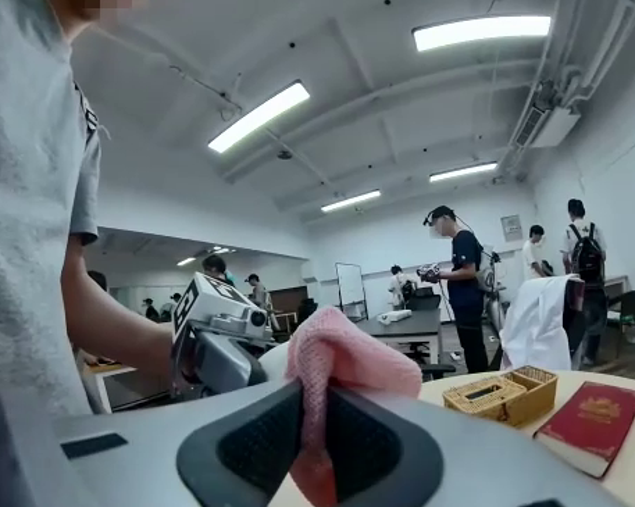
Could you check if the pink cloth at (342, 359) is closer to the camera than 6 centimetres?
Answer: No
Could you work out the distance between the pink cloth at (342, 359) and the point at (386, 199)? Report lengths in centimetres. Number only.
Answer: 519.9
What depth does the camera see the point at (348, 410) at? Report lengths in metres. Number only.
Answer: 0.074
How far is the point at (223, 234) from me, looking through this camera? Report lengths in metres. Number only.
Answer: 3.560
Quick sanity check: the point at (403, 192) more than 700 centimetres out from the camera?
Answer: No
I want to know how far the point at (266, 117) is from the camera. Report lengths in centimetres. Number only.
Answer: 187.6
